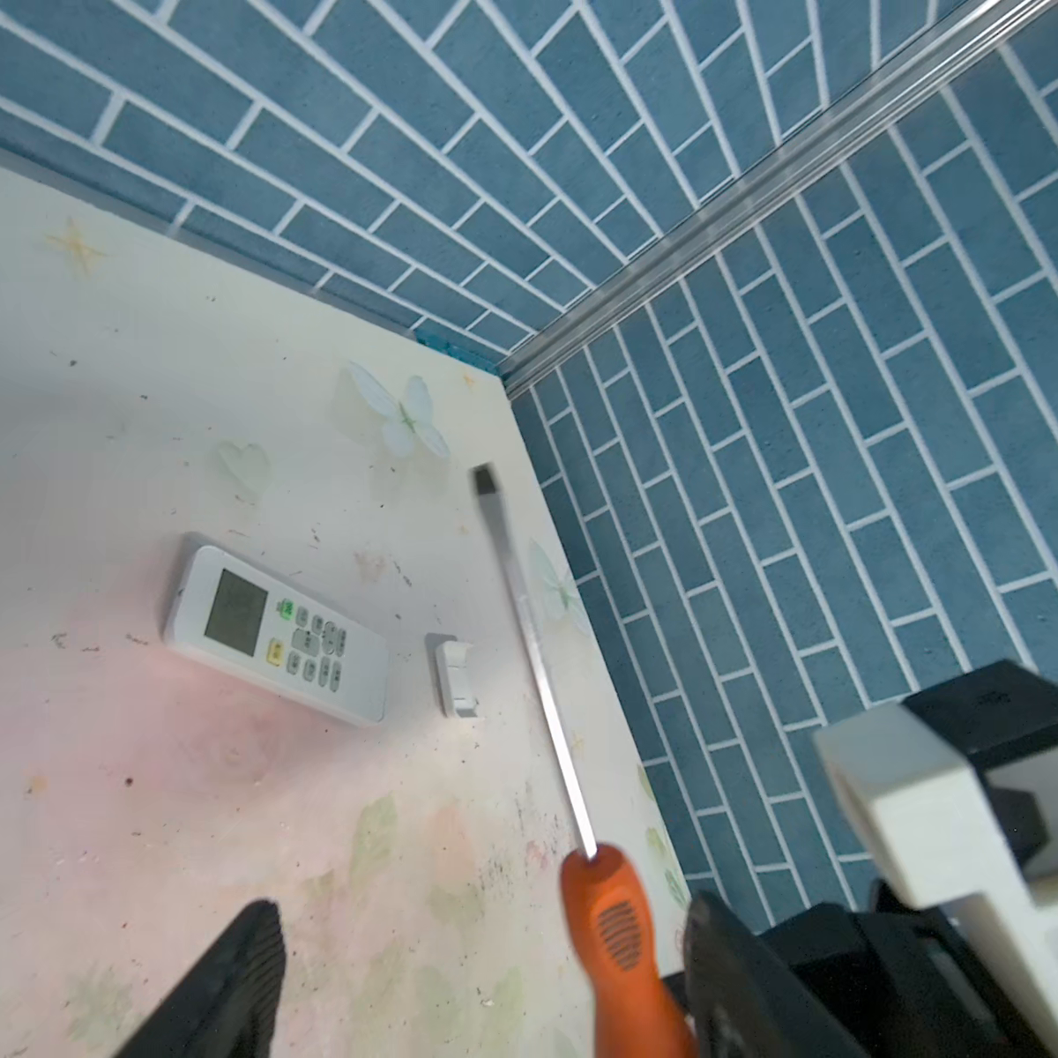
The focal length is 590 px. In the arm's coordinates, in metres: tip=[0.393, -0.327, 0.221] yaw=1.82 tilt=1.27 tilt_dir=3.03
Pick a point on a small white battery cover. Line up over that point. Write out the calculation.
Small white battery cover: pixel (453, 677)
Where the gripper would land: (7, 998)
Error right in the image ≈ 0.209 m
Error up in the image ≈ 0.191 m
Image right, in the arm's axes = (cos(yaw), sin(yaw)) = (cos(1.82), sin(1.82)) = (-0.247, 0.969)
Image up, in the arm's axes = (-sin(yaw), cos(yaw)) = (-0.969, -0.247)
Move = error right * image right + error up * image up = 0.209 * (-0.247, 0.969) + 0.191 * (-0.969, -0.247) = (-0.237, 0.155) m
Target = tip + move = (0.393, -0.327) + (-0.237, 0.155) = (0.156, -0.172) m
Distance to move = sqrt((-0.237)^2 + 0.155^2) = 0.283 m
Already lined up (within 0.02 m)? 0.283 >= 0.02, so no
